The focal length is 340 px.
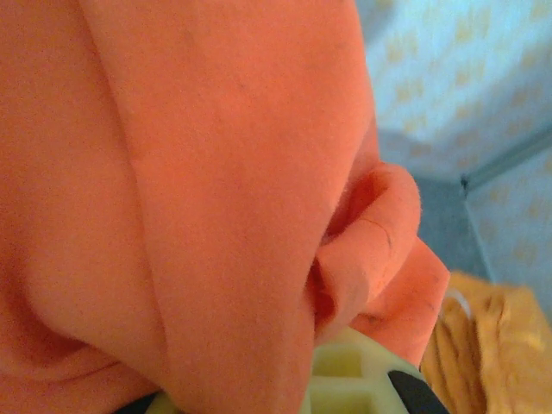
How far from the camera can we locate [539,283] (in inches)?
26.62

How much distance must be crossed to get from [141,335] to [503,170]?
0.90 metres

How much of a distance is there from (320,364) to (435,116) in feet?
2.18

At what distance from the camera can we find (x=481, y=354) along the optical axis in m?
0.47

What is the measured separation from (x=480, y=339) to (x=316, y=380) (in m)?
0.53

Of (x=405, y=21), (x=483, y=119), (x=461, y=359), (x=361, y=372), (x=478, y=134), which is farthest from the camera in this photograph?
(x=478, y=134)

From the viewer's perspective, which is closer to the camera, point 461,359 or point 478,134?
point 461,359

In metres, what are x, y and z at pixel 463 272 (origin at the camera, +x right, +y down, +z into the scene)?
(0.375, 0.126, 0.658)

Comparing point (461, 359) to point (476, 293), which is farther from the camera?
point (476, 293)

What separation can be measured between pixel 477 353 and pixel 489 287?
0.15 meters

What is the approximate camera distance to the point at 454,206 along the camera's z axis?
74.1 centimetres

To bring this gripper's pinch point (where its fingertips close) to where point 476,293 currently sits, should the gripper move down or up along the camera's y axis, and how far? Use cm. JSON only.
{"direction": "down", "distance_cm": 10.9}

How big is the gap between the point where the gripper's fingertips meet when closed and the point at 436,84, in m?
0.59

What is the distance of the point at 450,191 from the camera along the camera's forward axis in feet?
2.49

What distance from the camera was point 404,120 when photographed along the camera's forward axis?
633mm

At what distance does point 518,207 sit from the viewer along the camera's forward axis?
730 mm

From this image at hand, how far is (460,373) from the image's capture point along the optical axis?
49.1cm

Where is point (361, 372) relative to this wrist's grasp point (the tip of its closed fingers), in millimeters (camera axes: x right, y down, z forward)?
(16, -3, -29)

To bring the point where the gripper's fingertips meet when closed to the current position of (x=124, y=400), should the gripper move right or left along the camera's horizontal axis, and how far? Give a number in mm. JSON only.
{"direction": "left", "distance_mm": 26}

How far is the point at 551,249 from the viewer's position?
2.180 ft

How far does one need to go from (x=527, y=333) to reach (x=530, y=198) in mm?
335

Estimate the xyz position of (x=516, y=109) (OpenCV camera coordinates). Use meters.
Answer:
(0.459, -0.184, 0.630)

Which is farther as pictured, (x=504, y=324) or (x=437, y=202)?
(x=437, y=202)

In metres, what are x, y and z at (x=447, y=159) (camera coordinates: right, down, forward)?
(0.399, -0.109, 0.767)

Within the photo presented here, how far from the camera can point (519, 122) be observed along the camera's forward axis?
66.3 centimetres

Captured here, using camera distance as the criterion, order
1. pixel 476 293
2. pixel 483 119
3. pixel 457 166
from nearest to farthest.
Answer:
1. pixel 476 293
2. pixel 483 119
3. pixel 457 166

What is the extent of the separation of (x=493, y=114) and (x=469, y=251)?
273 millimetres
